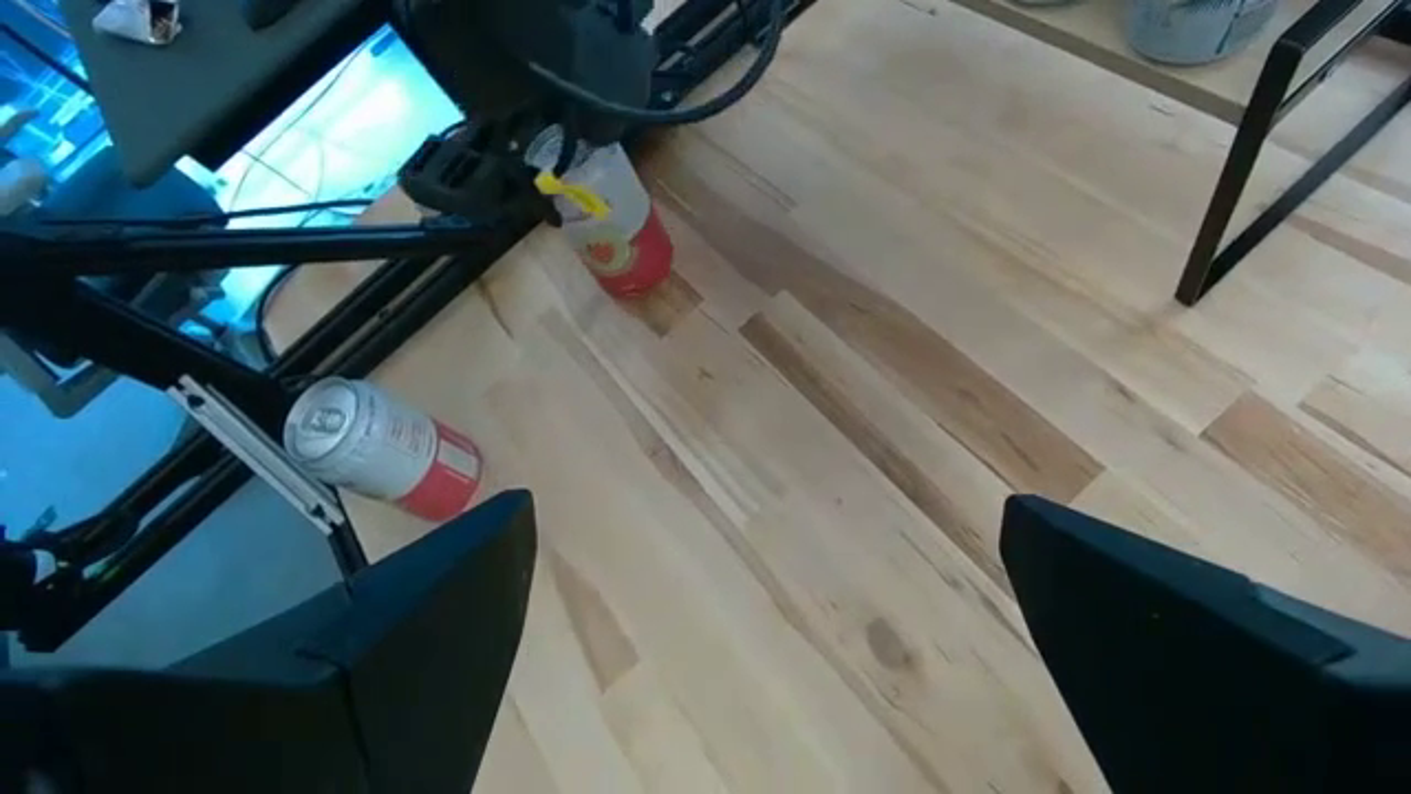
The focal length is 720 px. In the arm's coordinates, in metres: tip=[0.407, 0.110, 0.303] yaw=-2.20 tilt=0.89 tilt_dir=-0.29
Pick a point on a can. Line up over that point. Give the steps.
Can: at (364, 442)
Where the gripper would land: (970, 686)
Error right in the picture ≈ -0.316 m
Error up in the picture ≈ 0.134 m
Picture right, in the arm's axes = (cos(yaw), sin(yaw)) = (cos(-2.20), sin(-2.20)) = (-0.589, -0.808)
Picture up, in the arm's axes = (-sin(yaw), cos(yaw)) = (0.808, -0.589)
Move = error right · picture right + error up · picture up = -0.316 · (-0.589, -0.808) + 0.134 · (0.808, -0.589) = (0.294, 0.176) m
Goal = tip + move = (0.407, 0.110) + (0.294, 0.176) = (0.701, 0.286) m
Distance to move = √(0.294² + 0.176²) = 0.343 m
Lined up already (within 0.02 m)? 0.343 ≥ 0.02, so no
